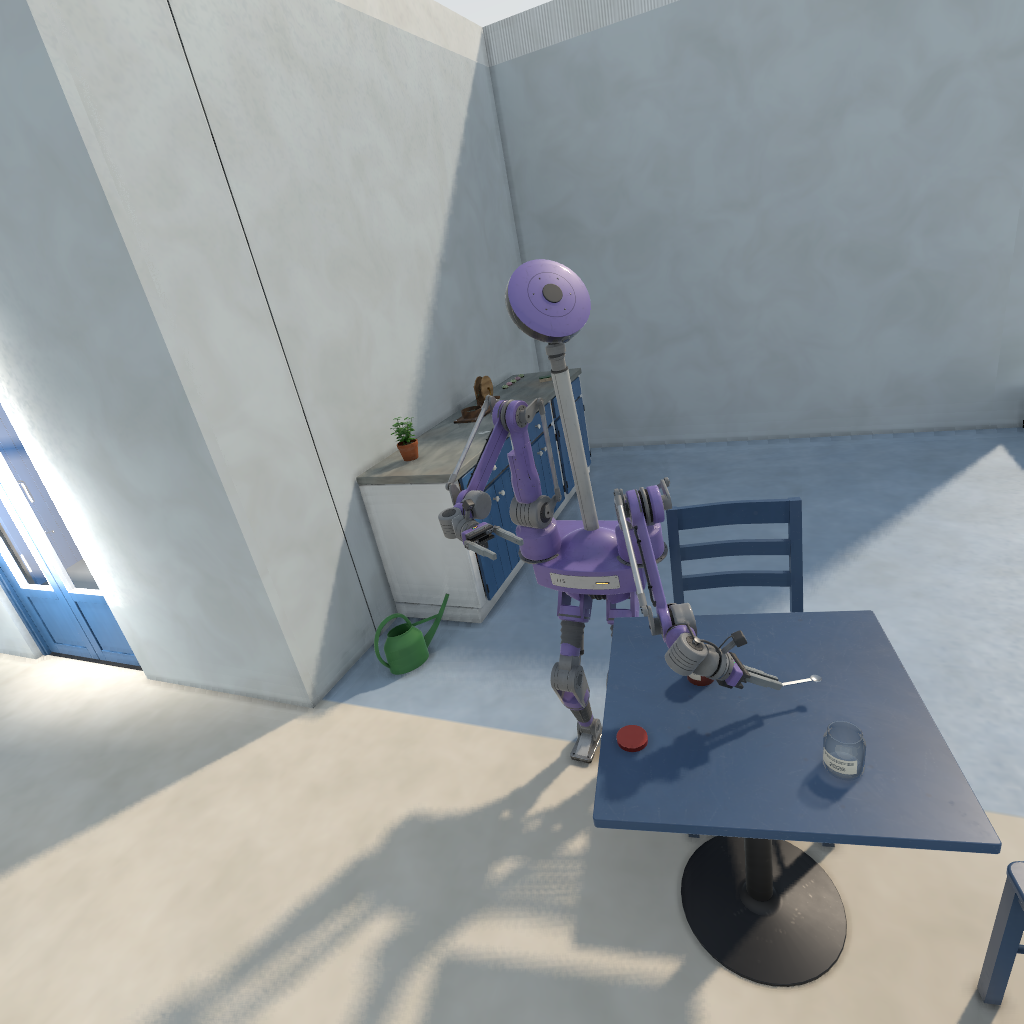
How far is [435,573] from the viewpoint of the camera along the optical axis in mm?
3218

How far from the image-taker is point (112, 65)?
2012 millimetres

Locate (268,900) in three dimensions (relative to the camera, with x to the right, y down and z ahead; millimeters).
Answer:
(-810, 1293, 1987)

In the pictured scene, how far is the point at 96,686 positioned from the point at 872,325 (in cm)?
559.6

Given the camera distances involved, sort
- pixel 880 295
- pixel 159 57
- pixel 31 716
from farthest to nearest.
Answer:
pixel 880 295, pixel 31 716, pixel 159 57

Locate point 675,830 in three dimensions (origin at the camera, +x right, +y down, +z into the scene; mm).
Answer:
(318, 620, 1162)

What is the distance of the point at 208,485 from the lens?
243.8cm

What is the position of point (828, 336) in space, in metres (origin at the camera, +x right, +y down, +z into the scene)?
(2.376, -1.317, 4.482)

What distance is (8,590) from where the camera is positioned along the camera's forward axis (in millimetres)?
3662

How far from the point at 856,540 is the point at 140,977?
362.9cm

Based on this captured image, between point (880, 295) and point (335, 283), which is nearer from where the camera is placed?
point (335, 283)

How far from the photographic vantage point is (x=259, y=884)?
2.048m

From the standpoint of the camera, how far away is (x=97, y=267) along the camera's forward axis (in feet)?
7.040

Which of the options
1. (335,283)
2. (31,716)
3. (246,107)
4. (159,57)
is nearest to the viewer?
(159,57)

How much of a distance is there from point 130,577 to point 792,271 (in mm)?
4698

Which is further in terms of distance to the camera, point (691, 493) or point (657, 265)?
point (657, 265)

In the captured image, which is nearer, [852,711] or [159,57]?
[852,711]

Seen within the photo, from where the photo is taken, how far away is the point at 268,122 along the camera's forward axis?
2.617 metres

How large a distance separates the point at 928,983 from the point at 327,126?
391.4 centimetres

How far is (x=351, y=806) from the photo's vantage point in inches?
89.79

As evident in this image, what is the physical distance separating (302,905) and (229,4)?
11.223 ft

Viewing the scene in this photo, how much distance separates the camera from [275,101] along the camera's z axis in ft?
8.705

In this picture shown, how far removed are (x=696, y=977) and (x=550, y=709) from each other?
1.111 metres
